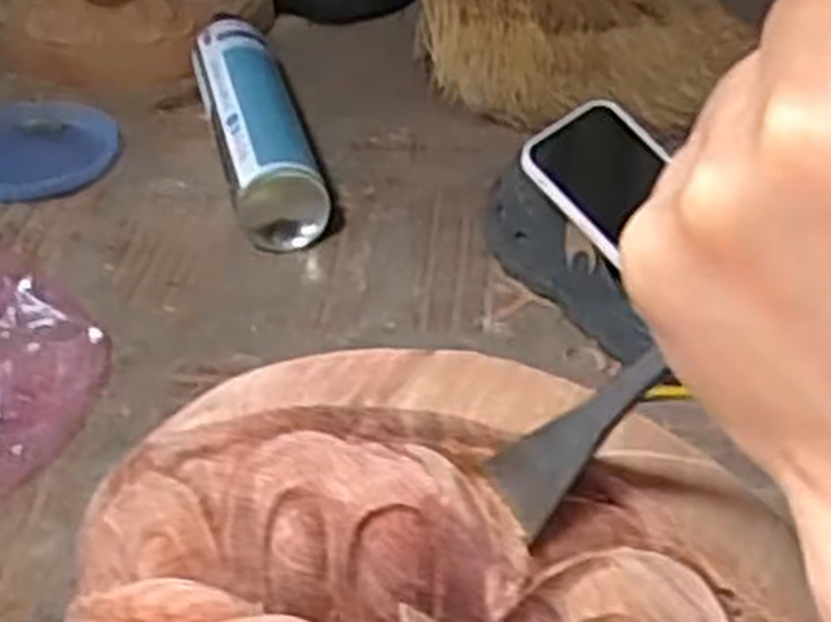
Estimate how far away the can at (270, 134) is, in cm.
85.7
